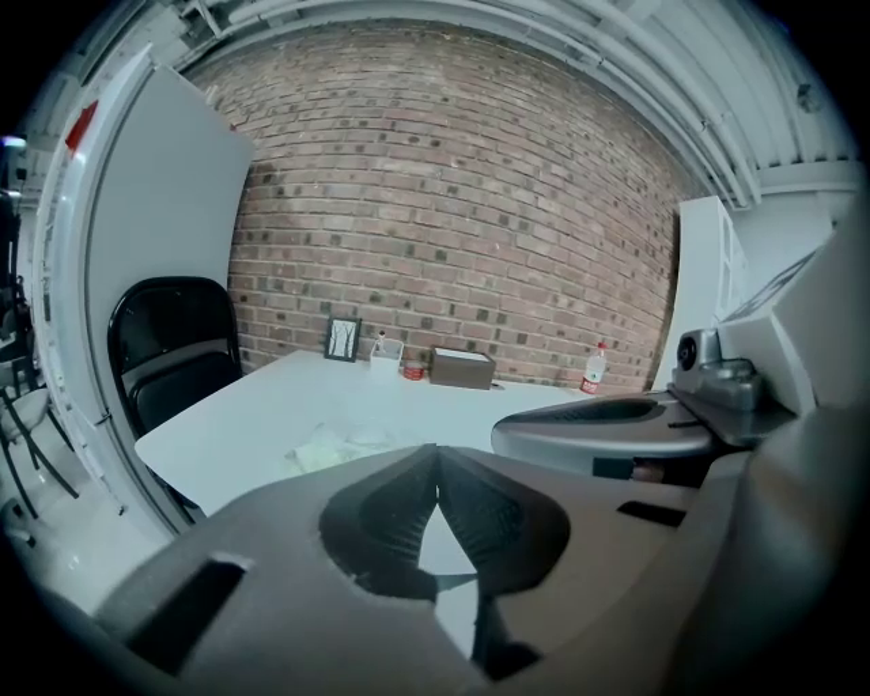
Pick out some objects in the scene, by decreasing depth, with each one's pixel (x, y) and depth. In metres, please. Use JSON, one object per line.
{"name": "black picture frame", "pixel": [340, 344], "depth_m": 0.659}
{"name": "clear plastic bottle", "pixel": [596, 367], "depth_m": 0.628}
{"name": "red can", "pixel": [412, 370], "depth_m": 0.623}
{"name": "brown tissue box", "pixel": [461, 369], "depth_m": 0.618}
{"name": "white container", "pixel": [385, 362], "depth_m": 0.594}
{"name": "clear plastic bag", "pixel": [333, 443], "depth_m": 0.224}

